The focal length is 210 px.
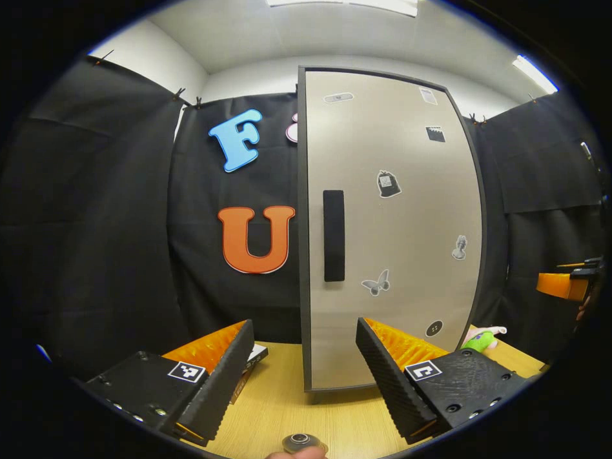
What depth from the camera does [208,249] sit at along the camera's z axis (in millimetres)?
761

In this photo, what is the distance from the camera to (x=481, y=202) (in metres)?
0.304

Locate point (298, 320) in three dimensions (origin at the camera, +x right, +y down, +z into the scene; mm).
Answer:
(-31, 412, 750)

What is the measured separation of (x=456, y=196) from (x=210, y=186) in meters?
0.844

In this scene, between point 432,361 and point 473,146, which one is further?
point 473,146

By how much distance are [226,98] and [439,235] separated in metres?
1.139

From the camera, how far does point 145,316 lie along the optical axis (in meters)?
0.551

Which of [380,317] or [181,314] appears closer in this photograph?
[380,317]

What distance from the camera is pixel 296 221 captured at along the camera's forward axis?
76.4 cm

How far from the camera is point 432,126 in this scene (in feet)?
1.018

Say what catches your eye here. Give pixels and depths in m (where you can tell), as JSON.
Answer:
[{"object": "wooden table", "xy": [285, 398]}, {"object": "dark vertical handle", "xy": [333, 234], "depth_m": 0.303}, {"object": "tall beige cabinet", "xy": [401, 223], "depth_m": 0.308}]

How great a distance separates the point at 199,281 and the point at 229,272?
0.498 ft

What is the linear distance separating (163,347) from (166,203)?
0.707 m

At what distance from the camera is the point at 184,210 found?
75.4 cm

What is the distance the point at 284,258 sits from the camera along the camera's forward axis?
758mm

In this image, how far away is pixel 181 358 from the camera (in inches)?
2.96

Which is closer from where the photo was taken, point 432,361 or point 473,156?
point 432,361

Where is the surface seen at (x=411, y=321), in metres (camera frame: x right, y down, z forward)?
(0.192, 0.191, 0.307)
